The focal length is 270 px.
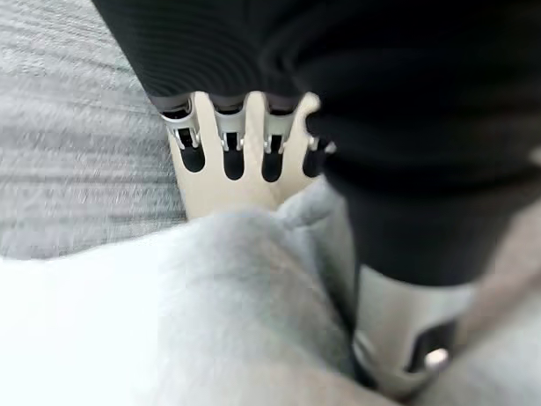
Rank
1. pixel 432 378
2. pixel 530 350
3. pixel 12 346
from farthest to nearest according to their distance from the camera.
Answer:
pixel 12 346
pixel 432 378
pixel 530 350

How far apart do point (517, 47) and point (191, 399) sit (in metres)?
0.111

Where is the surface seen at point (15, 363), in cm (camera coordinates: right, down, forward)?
(-9.4, 5.9, 9.9)

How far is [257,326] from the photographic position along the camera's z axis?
0.094 m

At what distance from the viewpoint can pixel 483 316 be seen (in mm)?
75

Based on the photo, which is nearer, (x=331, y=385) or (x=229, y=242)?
(x=331, y=385)

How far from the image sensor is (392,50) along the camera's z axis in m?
0.044

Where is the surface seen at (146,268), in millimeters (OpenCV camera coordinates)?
(-45, 24, 99)

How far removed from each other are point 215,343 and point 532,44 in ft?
0.337

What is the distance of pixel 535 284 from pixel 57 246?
1.097 feet

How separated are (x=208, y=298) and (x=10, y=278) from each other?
156mm

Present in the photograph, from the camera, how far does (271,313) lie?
0.316 feet

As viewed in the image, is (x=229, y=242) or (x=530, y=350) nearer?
(x=530, y=350)

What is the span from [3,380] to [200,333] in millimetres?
73

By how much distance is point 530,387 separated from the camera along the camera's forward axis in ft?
0.205

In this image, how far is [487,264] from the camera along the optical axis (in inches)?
2.50

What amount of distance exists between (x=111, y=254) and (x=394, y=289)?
4.52 inches

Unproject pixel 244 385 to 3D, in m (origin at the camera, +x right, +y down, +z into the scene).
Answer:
(-0.008, 0.058, 0.084)

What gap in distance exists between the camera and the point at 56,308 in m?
0.110

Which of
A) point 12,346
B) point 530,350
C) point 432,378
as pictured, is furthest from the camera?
point 12,346

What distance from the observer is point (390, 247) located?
0.061 meters

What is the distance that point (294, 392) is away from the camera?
0.268ft

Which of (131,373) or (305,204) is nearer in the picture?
(131,373)
